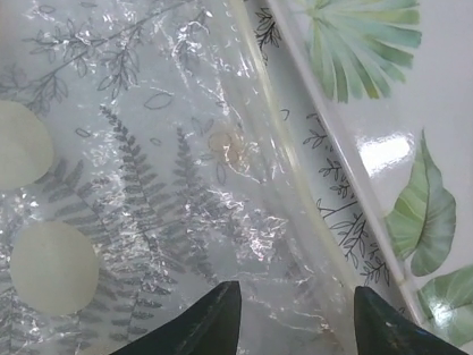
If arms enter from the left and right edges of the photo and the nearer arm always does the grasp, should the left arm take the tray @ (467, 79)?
No.
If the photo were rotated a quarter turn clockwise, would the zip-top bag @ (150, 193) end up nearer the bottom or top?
Top.
